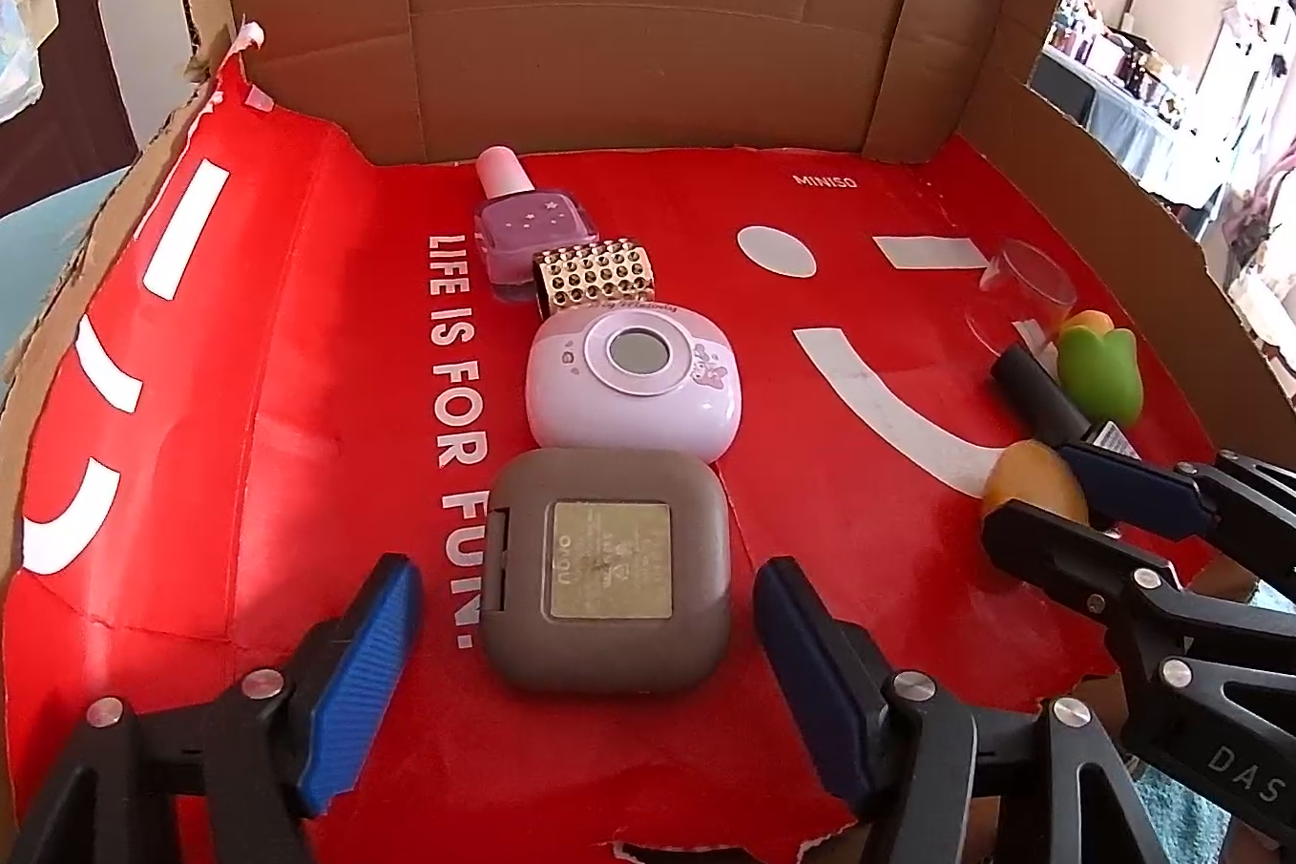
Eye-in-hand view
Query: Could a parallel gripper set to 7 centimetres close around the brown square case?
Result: Yes.
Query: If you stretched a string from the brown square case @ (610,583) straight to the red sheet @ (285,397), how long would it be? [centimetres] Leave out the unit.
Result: 9.3
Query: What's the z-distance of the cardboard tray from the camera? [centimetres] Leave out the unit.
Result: 19.6
